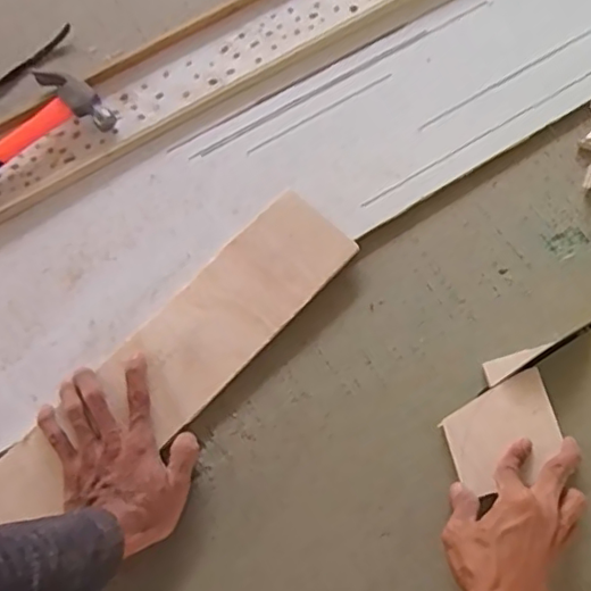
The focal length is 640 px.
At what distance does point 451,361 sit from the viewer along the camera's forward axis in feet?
1.958

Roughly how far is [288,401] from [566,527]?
266mm

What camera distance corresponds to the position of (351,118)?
2.303 ft

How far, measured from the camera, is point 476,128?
2.235 ft

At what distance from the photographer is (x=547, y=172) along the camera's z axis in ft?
2.167

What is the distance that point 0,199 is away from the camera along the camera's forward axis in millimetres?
702

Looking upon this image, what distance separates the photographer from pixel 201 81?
0.738 meters

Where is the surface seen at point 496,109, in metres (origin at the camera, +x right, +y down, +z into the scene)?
(0.220, -0.197, 0.686)

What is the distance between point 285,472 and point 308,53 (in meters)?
0.455

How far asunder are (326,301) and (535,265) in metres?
0.213

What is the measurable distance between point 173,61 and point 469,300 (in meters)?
0.426

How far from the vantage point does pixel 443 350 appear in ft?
1.978

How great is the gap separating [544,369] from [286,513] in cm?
27.5

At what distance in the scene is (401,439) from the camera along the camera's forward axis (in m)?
0.577

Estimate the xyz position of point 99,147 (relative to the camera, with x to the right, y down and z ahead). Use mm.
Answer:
(-206, -155, 714)

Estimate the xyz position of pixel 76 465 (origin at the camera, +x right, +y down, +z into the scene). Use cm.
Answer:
(-18.9, 15.3, 56.8)

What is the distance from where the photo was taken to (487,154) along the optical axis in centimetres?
67.3

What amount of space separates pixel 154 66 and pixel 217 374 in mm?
369
